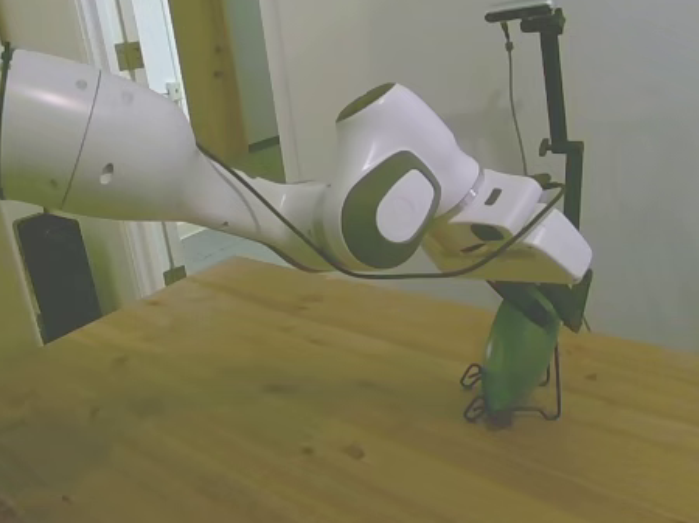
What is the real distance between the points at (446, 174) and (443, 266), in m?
0.18
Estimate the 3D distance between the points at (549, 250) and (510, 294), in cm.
14.6
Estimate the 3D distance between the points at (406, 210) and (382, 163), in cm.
4.6
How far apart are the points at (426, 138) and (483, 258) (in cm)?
16.1
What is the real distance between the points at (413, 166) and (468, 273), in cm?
21.0
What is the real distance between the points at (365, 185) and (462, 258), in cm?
20.6
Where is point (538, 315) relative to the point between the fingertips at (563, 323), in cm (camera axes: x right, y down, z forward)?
-2.3, -0.6, 1.5
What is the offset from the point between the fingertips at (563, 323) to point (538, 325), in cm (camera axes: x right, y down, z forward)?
-2.2, 0.5, 1.6
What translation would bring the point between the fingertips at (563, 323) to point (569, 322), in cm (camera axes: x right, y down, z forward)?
-0.7, -0.9, -3.5
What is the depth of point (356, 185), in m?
0.53
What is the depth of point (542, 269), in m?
0.59
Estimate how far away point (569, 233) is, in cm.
56.6
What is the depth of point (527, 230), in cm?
56.2
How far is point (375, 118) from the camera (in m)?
0.56
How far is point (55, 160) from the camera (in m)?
0.41
